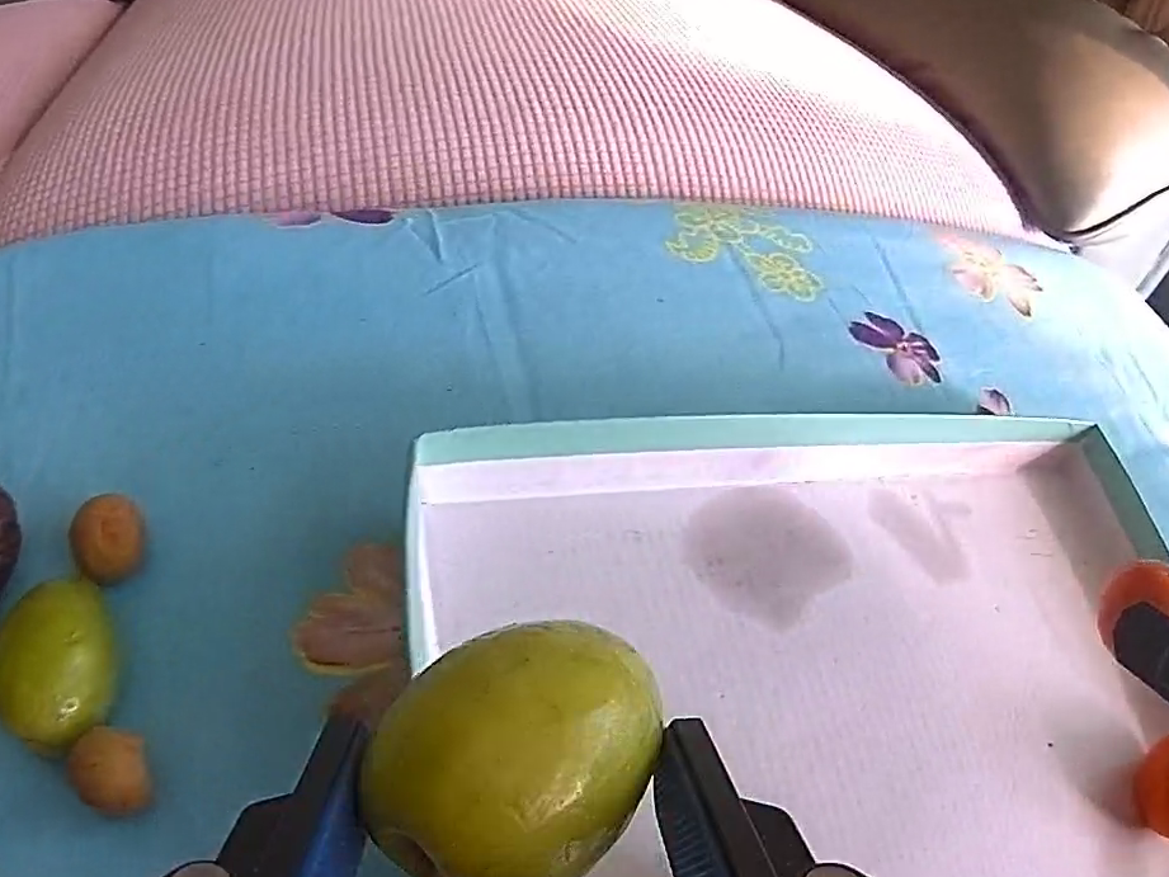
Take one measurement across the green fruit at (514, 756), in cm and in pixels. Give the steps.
Real size: about 3.6 cm
Opposite edges: (423, 671), (609, 845)
Apparent size = sqrt((609 - 423)^2 + (845 - 671)^2) = 255 px
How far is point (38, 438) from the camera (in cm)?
24.2
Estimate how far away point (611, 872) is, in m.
0.18
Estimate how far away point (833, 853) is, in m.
0.19
